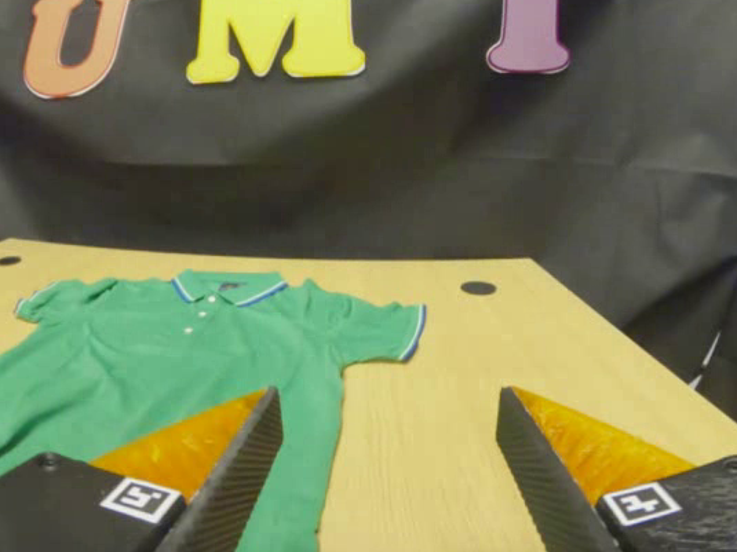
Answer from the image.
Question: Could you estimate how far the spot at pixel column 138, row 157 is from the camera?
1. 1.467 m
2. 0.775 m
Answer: 2.

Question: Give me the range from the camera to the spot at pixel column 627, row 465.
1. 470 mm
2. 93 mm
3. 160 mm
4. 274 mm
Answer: 2.

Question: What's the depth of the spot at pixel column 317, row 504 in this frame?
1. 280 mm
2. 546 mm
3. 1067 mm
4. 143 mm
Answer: 1.

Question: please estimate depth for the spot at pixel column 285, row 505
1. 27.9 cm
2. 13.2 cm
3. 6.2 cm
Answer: 1.

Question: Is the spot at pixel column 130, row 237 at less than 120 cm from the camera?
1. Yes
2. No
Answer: 1.

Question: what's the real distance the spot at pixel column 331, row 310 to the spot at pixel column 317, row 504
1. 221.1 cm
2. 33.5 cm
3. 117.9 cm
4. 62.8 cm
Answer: 2.

